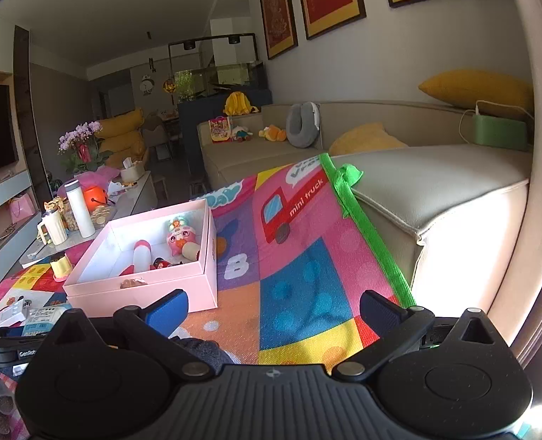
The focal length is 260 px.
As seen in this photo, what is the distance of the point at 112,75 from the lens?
4.517m

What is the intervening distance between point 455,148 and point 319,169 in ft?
0.954

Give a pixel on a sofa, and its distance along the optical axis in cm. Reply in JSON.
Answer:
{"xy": [428, 189], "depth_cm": 22.1}

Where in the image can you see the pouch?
(42, 316)

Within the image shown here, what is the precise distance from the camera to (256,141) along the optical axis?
1.926 metres

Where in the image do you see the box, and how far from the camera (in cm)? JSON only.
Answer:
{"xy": [145, 291], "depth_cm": 26.9}

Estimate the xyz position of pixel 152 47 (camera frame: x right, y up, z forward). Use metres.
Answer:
(-2.554, 3.743, 4.345)

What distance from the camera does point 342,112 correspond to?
124.1 centimetres

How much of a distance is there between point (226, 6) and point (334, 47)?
251.6 centimetres

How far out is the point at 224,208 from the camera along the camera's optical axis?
513 mm

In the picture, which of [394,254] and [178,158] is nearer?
[394,254]

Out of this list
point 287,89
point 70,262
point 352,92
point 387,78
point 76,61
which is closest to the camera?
point 70,262

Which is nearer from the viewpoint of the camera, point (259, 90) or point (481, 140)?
point (481, 140)

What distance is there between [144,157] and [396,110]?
213.1cm

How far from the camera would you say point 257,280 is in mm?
317

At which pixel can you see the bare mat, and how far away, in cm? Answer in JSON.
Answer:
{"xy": [304, 272], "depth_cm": 27.5}

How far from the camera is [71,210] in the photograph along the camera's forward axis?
0.912m

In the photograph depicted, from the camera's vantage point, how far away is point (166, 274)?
0.267m

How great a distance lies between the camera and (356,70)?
1321 mm

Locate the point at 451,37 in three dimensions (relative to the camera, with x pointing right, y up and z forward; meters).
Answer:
(0.712, 0.739, 0.670)

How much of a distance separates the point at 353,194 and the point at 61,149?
1965mm
